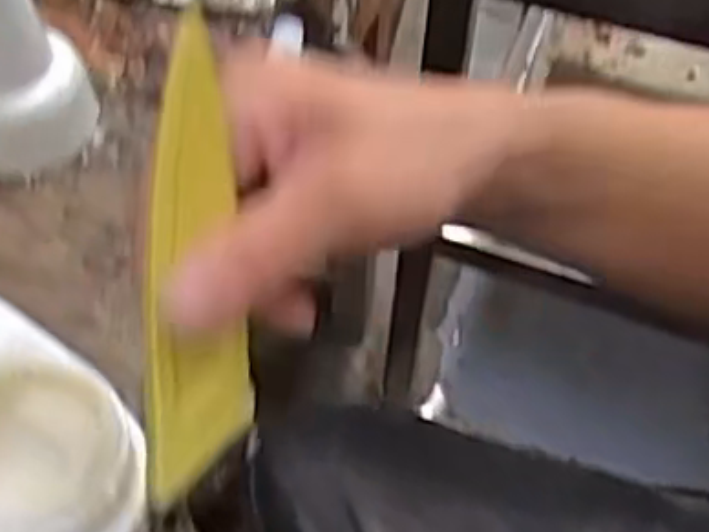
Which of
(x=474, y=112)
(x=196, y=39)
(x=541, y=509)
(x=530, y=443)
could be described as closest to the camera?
(x=196, y=39)

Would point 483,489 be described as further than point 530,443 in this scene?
No

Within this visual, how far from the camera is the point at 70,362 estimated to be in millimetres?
415

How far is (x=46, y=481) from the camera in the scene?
0.41 meters

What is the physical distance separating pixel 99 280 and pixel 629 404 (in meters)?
0.67

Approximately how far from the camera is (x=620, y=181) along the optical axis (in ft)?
1.22

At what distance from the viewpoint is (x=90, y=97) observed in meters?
0.52

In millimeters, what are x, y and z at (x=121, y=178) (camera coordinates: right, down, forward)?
(-110, -41, 510)

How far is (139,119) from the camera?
520 millimetres

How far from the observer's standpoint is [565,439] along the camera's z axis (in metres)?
1.01

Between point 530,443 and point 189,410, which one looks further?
point 530,443

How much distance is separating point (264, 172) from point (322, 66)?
0.126 ft

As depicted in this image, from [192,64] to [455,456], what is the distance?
1.349 ft

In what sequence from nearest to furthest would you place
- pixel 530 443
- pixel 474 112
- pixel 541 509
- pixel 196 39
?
pixel 196 39 → pixel 474 112 → pixel 541 509 → pixel 530 443

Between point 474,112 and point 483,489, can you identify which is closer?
point 474,112

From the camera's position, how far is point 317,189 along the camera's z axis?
0.984 feet

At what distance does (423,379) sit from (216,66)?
75.3 cm

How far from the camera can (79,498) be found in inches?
14.98

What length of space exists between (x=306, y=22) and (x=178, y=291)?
31.8 cm

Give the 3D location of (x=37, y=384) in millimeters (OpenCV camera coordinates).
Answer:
(-120, 45, 409)

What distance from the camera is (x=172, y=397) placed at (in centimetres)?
30.0

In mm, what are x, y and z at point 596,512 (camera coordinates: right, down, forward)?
(122, 126, 590)

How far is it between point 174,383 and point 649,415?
2.600 ft
